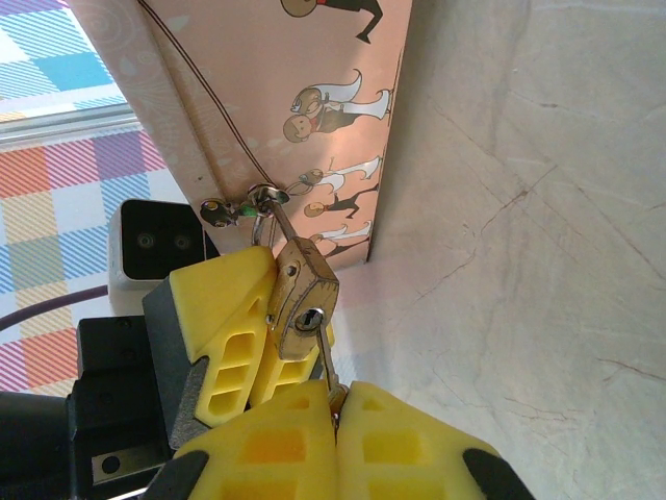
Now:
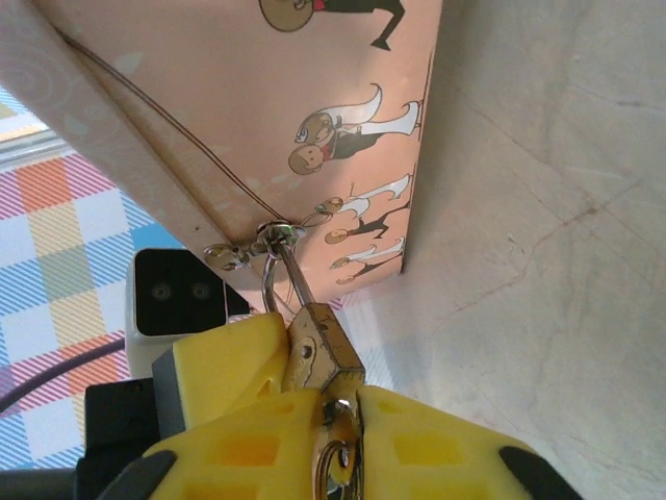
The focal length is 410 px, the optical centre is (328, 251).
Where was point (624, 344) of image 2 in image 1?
[545, 304]
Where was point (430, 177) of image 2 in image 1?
[401, 175]
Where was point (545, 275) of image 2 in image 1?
[490, 253]
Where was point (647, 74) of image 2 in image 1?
[560, 83]
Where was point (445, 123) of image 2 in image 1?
[416, 125]
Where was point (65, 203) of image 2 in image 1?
[40, 192]
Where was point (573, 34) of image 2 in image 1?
[513, 51]
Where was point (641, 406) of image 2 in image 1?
[556, 356]
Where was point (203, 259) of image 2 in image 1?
moved
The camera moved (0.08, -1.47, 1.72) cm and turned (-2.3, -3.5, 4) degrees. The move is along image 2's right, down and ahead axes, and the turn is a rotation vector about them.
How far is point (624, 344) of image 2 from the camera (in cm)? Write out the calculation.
In image 1: (545, 304)
Lens distortion: small
With the camera's turn undone = (545, 304) rotated by (2.3, 3.5, -4) degrees = (580, 272)
Shift in y = 272 - 344 = -72 px
Pixels from centre = 272 - 251 = 21 px
Depth = (focal length · move down - pixels from centre · move ahead) / shift = (410 · (-1.47) - 21 · 1.72) / (-72) = (-602.7 - 36.12) / (-72) = -638.82 / (-72) = 8.9 cm
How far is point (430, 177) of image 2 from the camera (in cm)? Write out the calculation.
In image 1: (401, 175)
Lens distortion: small
With the camera's turn undone = (401, 175) rotated by (2.3, 3.5, -4) degrees = (422, 151)
Shift in y = 151 - 177 = -26 px
Pixels from centre = 151 - 251 = -100 px
Depth = (focal length · move down - pixels from centre · move ahead) / shift = (410 · (-1.47) - (-100) · 1.72) / (-26) = (-602.7 - (-172)) / (-26) = -430.7 / (-26) = 16.6 cm
